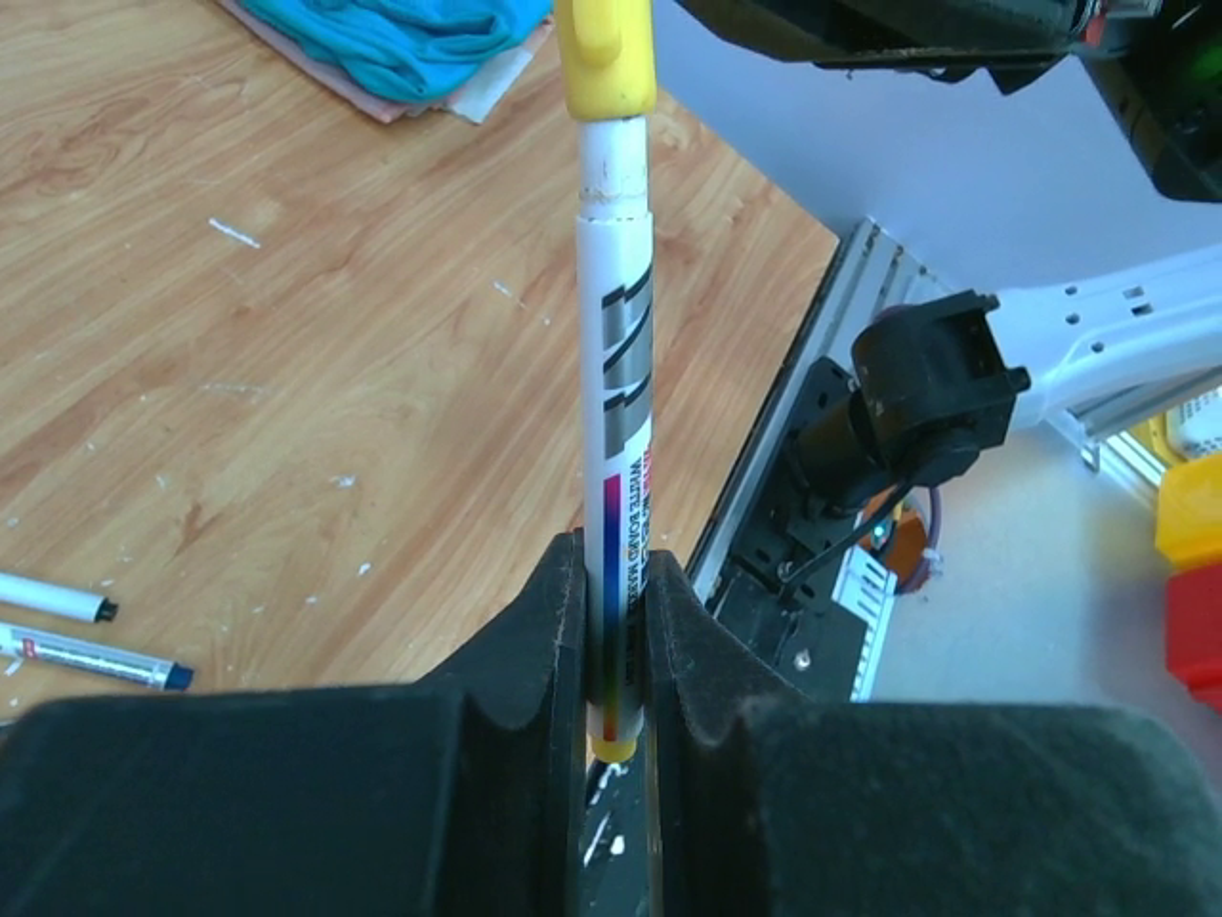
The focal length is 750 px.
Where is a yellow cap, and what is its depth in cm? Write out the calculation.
Pixel: (604, 33)
Endpoints: (562, 61), (651, 55)
Size in the image = √((651 − 562)² + (61 − 55)²) = 89 px
Real size ≈ 1.0 cm
Distance from the camera = focal length × real size ÷ size in the image = 750 × 1.0 ÷ 89 = 8.4 cm
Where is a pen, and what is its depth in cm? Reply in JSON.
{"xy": [20, 640], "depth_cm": 25.9}
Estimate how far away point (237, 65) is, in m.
0.421
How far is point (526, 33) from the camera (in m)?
0.487
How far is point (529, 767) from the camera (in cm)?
6.2
